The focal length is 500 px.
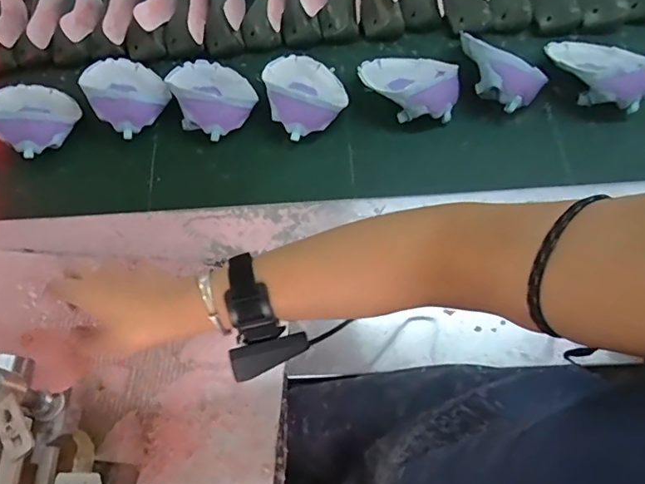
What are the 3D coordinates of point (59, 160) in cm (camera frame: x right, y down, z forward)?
(-43.3, -13.5, 77.4)

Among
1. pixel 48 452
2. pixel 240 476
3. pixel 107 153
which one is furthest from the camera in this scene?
pixel 107 153

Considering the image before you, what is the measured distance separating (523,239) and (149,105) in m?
0.630

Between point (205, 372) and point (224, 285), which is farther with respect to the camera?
point (205, 372)

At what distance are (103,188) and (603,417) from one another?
0.693 metres

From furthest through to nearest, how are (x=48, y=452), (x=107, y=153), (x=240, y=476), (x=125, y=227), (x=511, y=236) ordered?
(x=107, y=153) > (x=125, y=227) > (x=240, y=476) > (x=48, y=452) > (x=511, y=236)

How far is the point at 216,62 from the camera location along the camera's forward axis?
2.781 ft

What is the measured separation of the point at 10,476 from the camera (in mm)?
355

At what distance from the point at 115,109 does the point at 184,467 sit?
53.1cm

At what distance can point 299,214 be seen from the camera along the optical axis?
709mm

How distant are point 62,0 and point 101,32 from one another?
0.386 ft

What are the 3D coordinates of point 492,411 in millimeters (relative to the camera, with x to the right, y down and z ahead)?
(157, 158, 490)

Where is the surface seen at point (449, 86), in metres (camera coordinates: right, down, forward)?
(0.190, -0.238, 0.783)

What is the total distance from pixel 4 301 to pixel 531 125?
32.54 inches

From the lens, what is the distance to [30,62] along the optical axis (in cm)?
86.3

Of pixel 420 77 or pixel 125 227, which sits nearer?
pixel 125 227

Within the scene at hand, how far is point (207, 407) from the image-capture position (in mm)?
577

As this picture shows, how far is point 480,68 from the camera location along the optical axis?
0.803m

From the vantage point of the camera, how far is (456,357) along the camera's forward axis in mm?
613

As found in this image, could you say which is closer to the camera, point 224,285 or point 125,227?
point 224,285

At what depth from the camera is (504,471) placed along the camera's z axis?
1.002 feet

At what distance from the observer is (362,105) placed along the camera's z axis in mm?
795

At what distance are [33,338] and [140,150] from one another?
39.2 centimetres
